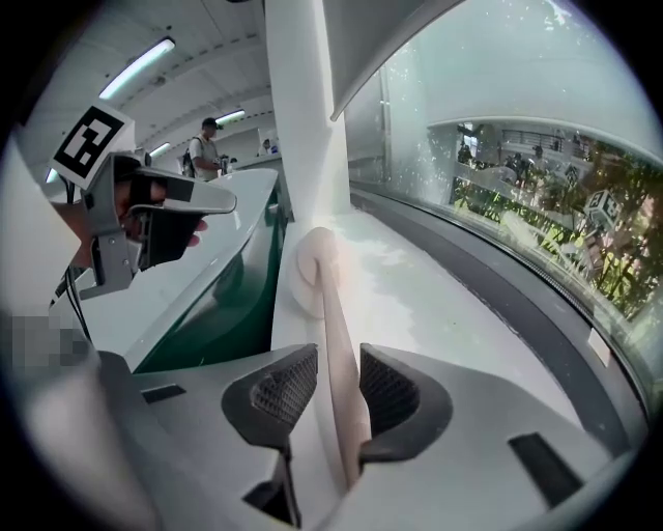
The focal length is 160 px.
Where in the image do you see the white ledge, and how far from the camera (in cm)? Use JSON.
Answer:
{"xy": [435, 281], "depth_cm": 22.2}

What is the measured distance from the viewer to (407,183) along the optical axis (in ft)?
2.020

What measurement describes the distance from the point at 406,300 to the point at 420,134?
2.184 feet

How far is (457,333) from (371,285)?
0.133m

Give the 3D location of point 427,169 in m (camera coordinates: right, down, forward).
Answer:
(0.389, -0.404, 0.533)

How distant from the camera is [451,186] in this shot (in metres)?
0.564

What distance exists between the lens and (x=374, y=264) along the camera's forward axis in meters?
0.281

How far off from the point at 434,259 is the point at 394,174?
601mm

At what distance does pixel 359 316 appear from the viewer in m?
0.193

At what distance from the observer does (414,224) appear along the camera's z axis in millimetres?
308

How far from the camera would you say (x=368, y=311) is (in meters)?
0.198

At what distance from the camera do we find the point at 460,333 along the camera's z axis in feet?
0.478

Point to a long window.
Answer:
(539, 198)

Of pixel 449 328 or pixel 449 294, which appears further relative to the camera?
pixel 449 294

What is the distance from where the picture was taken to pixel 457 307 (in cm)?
17.5

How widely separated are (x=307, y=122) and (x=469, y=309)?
0.597 metres

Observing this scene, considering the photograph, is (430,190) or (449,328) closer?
(449,328)

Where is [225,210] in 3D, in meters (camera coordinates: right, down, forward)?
(-0.117, -0.062, 0.145)

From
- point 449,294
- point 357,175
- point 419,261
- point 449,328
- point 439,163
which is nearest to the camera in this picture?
point 449,328
